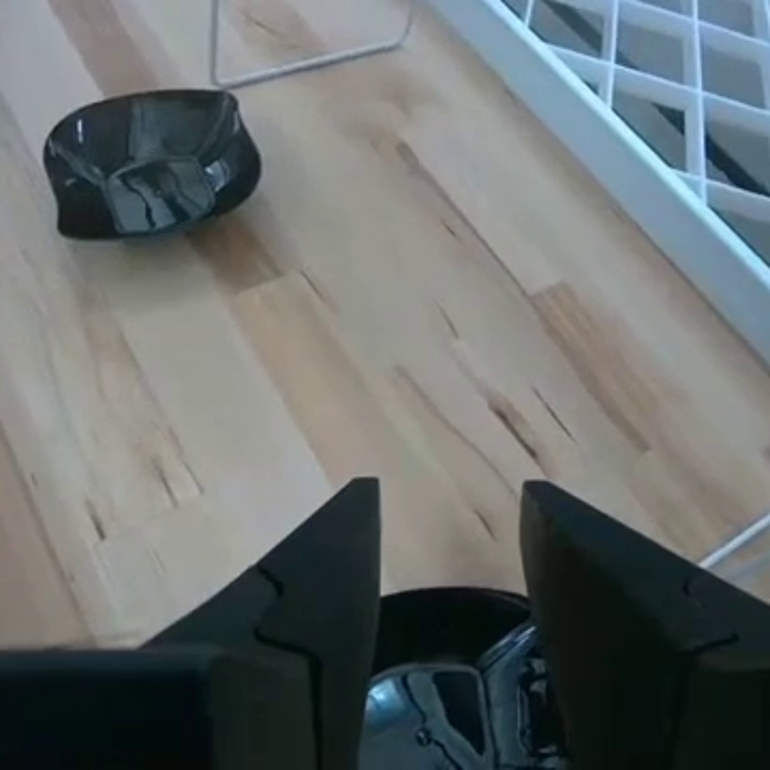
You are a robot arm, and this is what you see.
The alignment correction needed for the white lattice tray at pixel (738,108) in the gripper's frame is 0.084 m right and 0.061 m up.
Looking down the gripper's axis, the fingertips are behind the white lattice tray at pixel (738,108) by 0.104 m.
